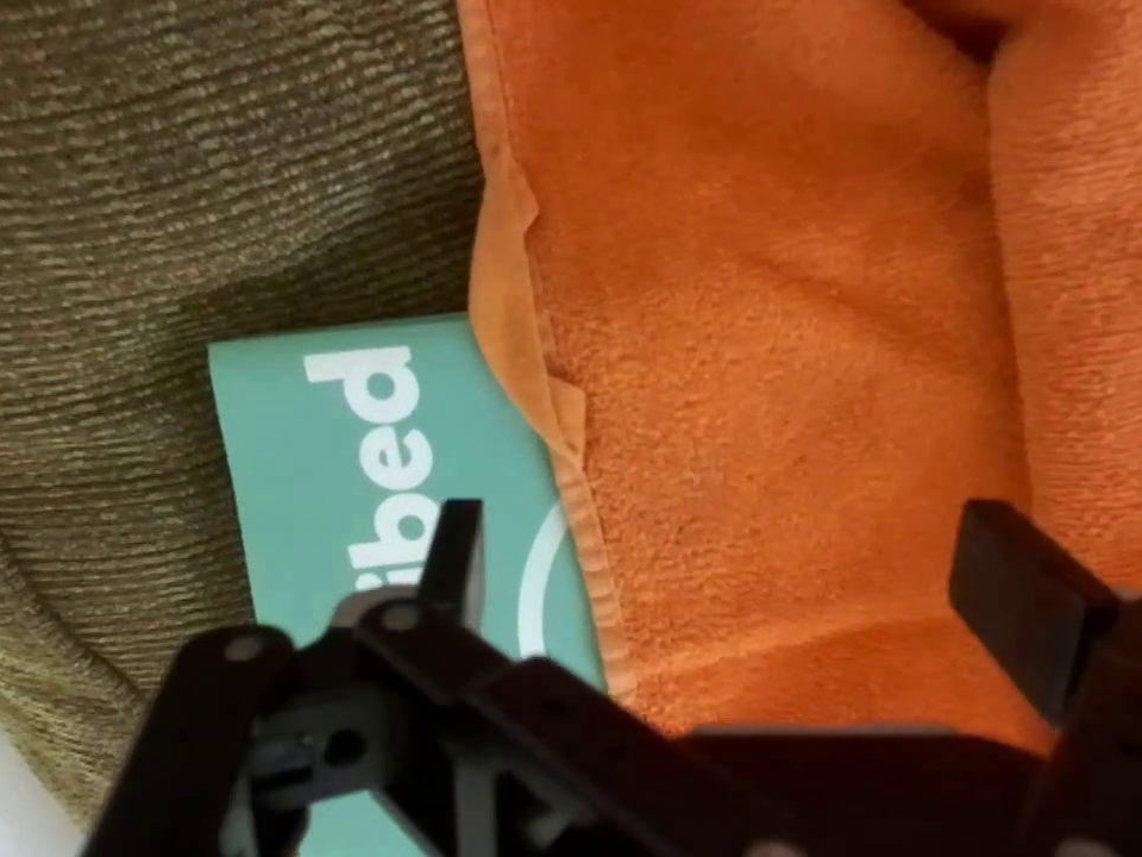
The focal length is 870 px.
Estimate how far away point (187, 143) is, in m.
0.190
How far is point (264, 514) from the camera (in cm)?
21.7
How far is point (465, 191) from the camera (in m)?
0.221
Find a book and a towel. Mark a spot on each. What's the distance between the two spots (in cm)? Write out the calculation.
Book: pixel (290, 475), depth ≈ 21.5 cm
Towel: pixel (791, 356), depth ≈ 21.2 cm
Offset in the image plane ≈ 12.6 cm
Depth offset = 21.5 - 21.2 = 0.3 cm
Straight-line distance = sqrt(offset in the image plane^2 + depth offset^2) = sqrt(12.6^2 + 0.3^2) = 12.6 cm
